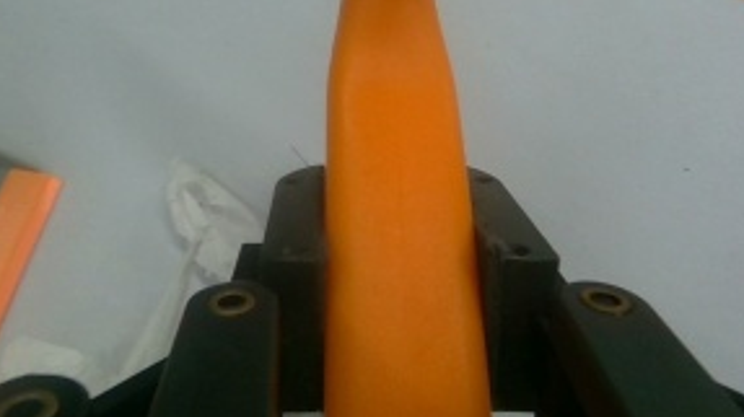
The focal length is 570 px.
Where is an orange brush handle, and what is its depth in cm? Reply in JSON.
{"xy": [408, 397], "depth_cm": 7.2}
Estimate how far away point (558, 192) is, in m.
0.185
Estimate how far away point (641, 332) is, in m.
0.065
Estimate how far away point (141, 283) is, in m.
0.171
